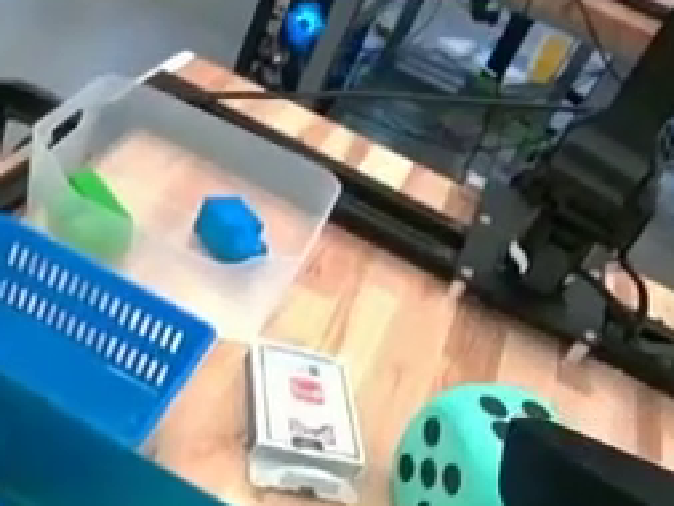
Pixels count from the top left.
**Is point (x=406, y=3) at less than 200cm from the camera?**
No.

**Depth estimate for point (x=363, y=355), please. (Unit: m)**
Close to 0.62m.

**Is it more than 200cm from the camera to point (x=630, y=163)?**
No.

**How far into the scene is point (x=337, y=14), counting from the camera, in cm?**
Depth: 198cm.

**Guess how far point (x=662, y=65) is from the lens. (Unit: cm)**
About 65cm from the camera.

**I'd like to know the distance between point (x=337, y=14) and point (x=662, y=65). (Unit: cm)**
I get 141cm.

